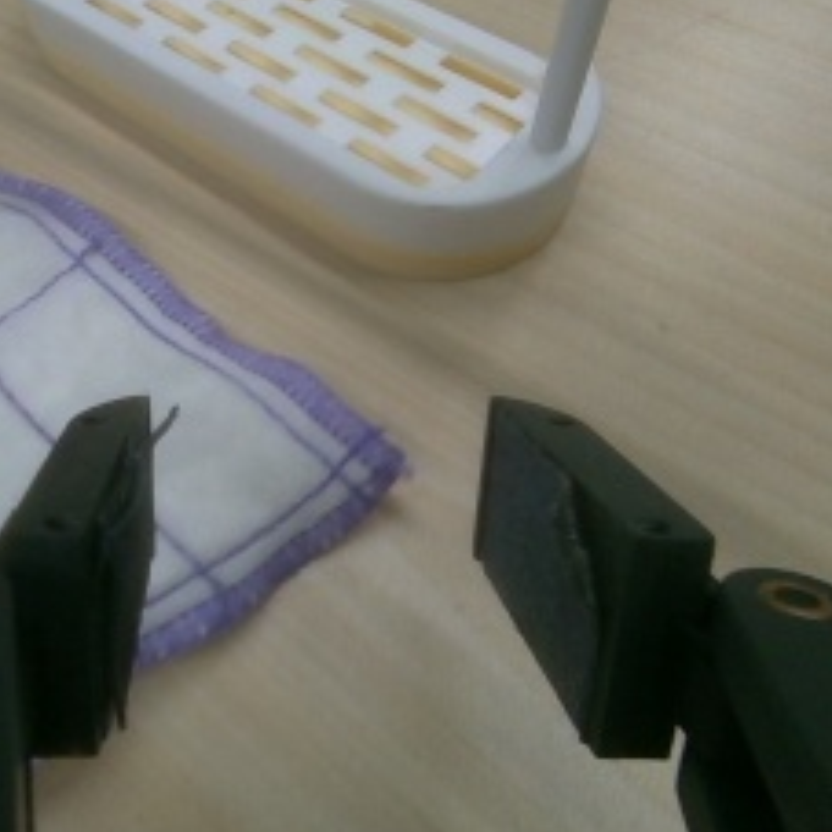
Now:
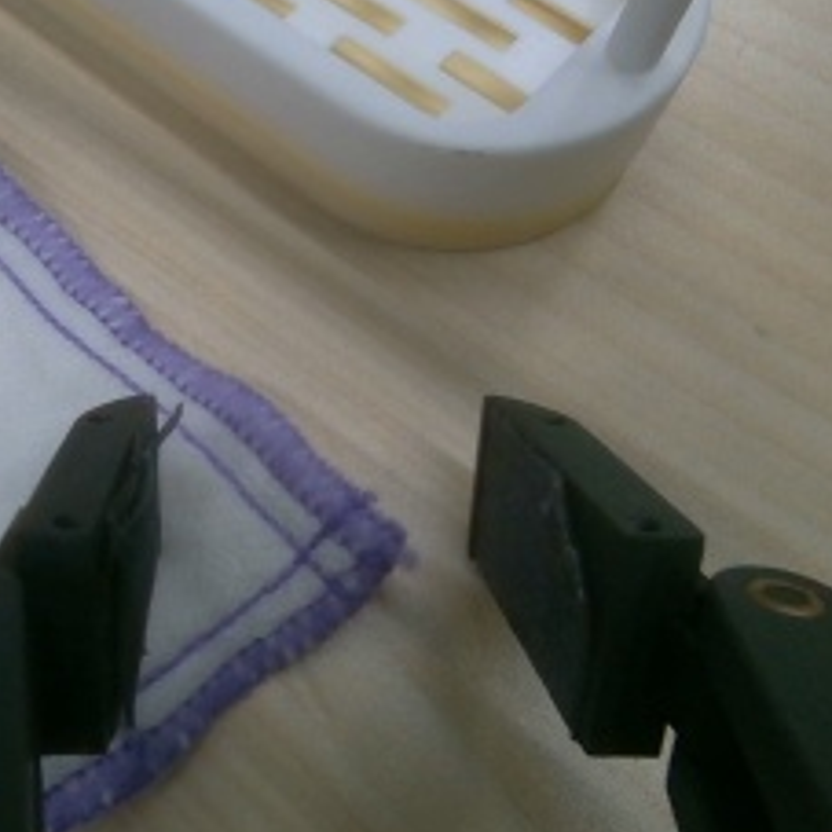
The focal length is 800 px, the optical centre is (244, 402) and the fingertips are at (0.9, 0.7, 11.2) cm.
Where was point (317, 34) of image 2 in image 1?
[337, 138]
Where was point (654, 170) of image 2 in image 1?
[583, 221]
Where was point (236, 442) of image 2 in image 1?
[284, 397]
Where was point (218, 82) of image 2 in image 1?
[270, 172]
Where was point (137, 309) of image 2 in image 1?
[215, 323]
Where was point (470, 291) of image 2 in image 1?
[453, 308]
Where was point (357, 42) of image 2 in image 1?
[365, 142]
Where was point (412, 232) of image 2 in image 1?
[408, 267]
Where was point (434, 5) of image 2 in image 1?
[419, 115]
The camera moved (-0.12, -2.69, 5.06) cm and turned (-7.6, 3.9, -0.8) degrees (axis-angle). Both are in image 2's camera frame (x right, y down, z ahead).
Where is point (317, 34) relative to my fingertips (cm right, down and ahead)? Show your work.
In image 1: (337, 138)
Lens distortion: small
Corrected for the turn = (337, 138) rotated by (7.6, -3.9, 0.8) degrees = (290, 17)
Parallax in x = 290 - 317 = -27 px
Pixels from centre = 290 - 244 = 46 px
Depth = (focal length * move right - pixels from centre * move ahead) / parallax = (800 * (-0.12) - 46 * 5.06) / (-27) = (-96 - 232.76) / (-27) = -328.76 / (-27) = 12.2 cm
Right of the camera = (x - centre x) * depth / focal length = (317 - 244) * 12.2 / 800 = 1.1 cm
Down from the camera = (y - centre y) * depth / focal length = (34 - 402) * 12.2 / 800 = -5.6 cm
Offset = (right, down, depth) - fingertips = (1.1, -5.6, 12.2) - (0.9, 0.7, 11.2) = (0.2, -6.3, 1.0) cm
Between the fingers? no
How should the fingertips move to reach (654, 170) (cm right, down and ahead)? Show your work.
In image 1: (583, 221)
Lens distortion: small
Corrected for the turn = (583, 221) rotated by (7.6, -3.9, 0.8) degrees = (535, 116)
Parallax in x = 535 - 654 = -119 px
Pixels from centre = 535 - 244 = 291 px
Depth = (focal length * move right - pixels from centre * move ahead) / parallax = (800 * (-0.12) - 291 * 5.06) / (-119) = (-96 - 1472.46) / (-119) = -1568.46 / (-119) = 13.2 cm
Right of the camera = (x - centre x) * depth / focal length = (654 - 244) * 13.2 / 800 = 6.8 cm
Down from the camera = (y - centre y) * depth / focal length = (170 - 402) * 13.2 / 800 = -3.8 cm
Offset = (right, down, depth) - fingertips = (6.8, -3.8, 13.2) - (0.9, 0.7, 11.2) = (5.9, -4.5, 2.0) cm
Between the fingers? no
